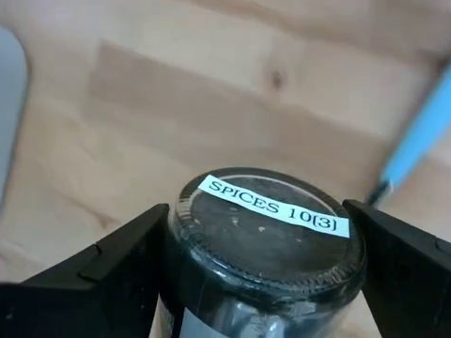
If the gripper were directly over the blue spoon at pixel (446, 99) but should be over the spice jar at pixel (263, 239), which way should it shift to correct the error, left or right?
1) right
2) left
2
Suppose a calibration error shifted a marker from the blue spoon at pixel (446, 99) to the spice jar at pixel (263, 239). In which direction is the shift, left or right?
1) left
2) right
1
